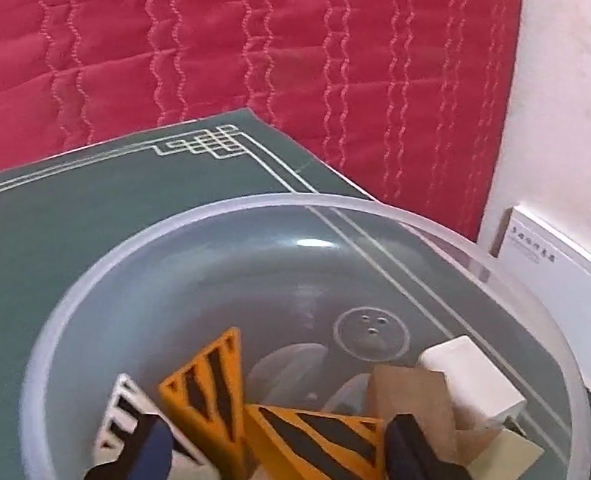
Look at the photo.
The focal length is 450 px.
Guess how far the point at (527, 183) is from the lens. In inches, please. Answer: 29.3 inches
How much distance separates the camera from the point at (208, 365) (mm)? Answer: 156 millimetres
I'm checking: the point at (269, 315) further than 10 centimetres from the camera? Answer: Yes
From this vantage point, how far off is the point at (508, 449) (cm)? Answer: 12.5 centimetres
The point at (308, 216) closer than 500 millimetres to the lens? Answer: Yes
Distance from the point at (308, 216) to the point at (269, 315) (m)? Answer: 0.063 metres
